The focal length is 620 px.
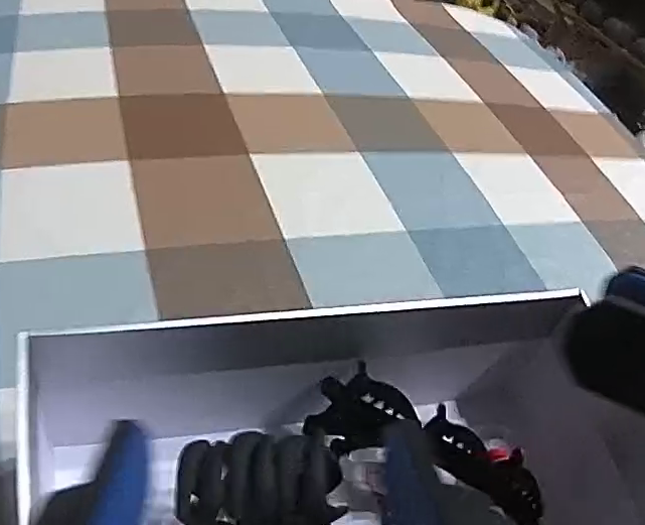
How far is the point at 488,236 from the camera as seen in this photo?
32.4 cm

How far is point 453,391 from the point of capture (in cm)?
23.0

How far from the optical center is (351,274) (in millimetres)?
278

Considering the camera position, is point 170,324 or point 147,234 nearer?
point 170,324

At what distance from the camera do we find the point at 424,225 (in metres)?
0.316

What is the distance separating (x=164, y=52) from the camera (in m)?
0.384

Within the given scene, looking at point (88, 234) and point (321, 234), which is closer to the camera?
point (88, 234)

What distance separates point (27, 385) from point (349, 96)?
306 millimetres

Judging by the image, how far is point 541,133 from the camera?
428 millimetres

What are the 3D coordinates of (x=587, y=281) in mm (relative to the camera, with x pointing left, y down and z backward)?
(-146, 9, -319)

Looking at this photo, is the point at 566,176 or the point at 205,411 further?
the point at 566,176

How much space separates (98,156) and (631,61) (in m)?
1.520

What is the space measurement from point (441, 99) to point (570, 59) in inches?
56.93

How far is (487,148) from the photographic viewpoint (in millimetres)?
388

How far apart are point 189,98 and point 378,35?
198 mm

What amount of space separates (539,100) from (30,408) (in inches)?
17.58

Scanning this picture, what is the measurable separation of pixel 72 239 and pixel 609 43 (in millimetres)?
1595

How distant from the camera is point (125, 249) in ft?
0.840

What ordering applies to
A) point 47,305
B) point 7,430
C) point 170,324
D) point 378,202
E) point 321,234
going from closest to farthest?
point 170,324 < point 7,430 < point 47,305 < point 321,234 < point 378,202

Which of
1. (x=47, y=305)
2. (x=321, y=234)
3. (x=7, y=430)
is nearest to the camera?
(x=7, y=430)

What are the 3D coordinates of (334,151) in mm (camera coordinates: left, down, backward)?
(-7, -62, -343)

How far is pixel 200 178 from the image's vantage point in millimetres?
300

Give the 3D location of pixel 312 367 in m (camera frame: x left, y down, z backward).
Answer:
(0.003, 0.032, -0.189)
